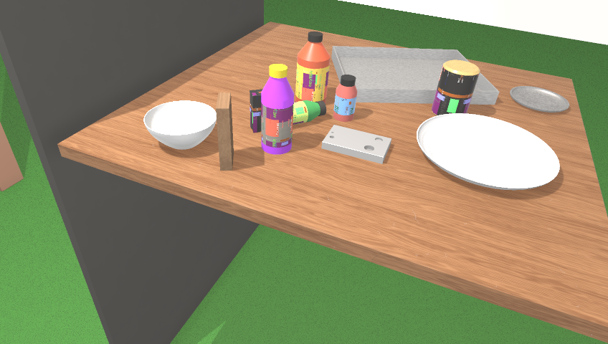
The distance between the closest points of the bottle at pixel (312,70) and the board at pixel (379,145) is 4.0 inches.
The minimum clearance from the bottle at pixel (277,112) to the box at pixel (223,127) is 2.1 inches.
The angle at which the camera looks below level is 36°.
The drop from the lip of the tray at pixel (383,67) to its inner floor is 1.2 inches.
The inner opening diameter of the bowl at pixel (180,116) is 4.8 inches.
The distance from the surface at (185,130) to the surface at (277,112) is 8.0 inches.
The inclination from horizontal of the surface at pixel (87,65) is 90°.
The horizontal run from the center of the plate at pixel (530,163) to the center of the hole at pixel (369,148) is 8.5 inches.
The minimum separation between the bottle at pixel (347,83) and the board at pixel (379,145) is 1.8 inches.
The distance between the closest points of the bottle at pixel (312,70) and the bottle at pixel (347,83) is 1.6 inches.
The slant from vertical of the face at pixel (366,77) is 90°.
